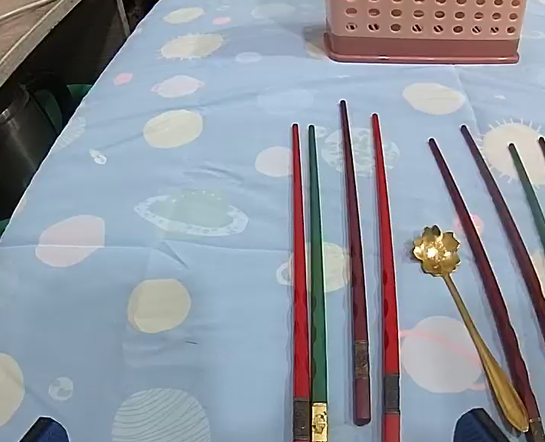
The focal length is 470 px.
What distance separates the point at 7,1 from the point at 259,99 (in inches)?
14.82

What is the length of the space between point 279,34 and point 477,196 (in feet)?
0.868

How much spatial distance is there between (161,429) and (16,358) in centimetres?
9.8

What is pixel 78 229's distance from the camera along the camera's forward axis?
0.285m

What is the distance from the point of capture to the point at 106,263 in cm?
26.4

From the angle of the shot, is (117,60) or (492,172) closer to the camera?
(492,172)

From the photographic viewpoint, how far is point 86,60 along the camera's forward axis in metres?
0.715

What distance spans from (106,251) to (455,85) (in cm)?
29.7

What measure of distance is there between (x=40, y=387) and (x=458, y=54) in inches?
16.21

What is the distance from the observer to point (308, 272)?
9.80 inches

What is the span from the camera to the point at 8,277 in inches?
10.40

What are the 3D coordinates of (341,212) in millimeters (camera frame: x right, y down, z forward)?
(41, -5, 277)

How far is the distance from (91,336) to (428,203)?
209 mm

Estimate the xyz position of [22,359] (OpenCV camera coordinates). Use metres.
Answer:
(-0.137, 0.073, 0.224)

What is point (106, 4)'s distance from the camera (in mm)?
653

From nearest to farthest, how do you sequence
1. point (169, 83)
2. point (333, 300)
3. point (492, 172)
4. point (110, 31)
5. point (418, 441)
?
point (418, 441), point (333, 300), point (492, 172), point (169, 83), point (110, 31)

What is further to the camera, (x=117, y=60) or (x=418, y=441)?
(x=117, y=60)

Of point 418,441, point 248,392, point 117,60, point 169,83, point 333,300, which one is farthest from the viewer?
point 117,60

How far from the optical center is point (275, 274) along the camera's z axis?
250mm

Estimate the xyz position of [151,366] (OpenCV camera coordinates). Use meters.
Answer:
(-0.060, 0.071, 0.218)

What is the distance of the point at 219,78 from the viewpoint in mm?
391

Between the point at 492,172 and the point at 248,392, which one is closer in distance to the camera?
the point at 248,392

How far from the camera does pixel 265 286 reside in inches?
9.70
